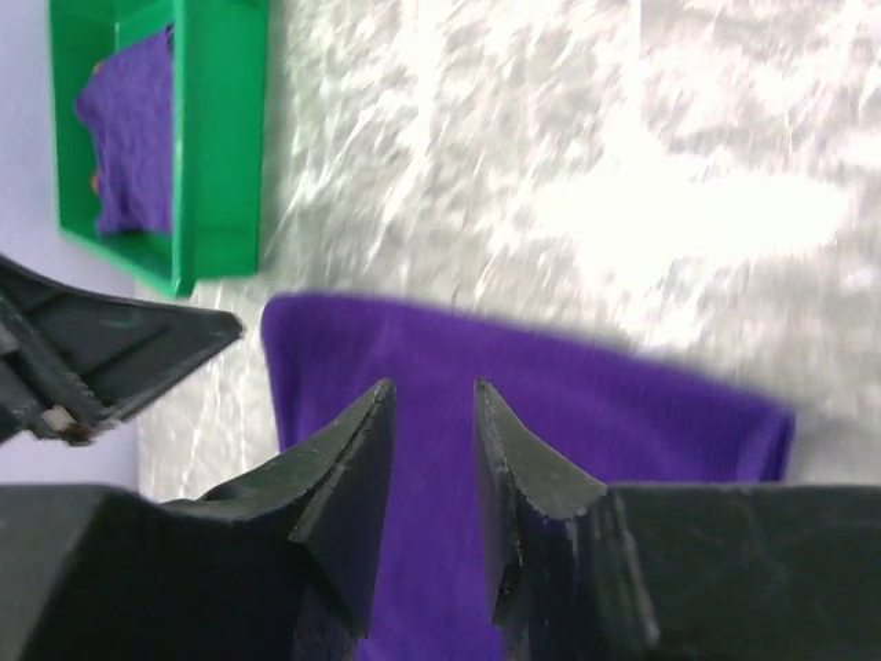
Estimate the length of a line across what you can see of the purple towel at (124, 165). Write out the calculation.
True span ≈ 15.8 cm
Endpoints: (122, 49), (126, 230)
Apparent span = √((126 - 122)² + (230 - 49)²) = 181 px
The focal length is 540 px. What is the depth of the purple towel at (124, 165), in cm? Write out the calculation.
Distance from the camera = focal length · true span / apparent span = 540 · 15.8 / 181 = 47.1 cm
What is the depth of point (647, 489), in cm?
3.4
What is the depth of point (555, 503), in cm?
7.0
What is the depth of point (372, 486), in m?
0.116
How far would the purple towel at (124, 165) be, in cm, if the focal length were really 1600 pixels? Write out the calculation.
Distance from the camera = focal length · true span / apparent span = 1600 · 15.8 / 181 = 139.7 cm
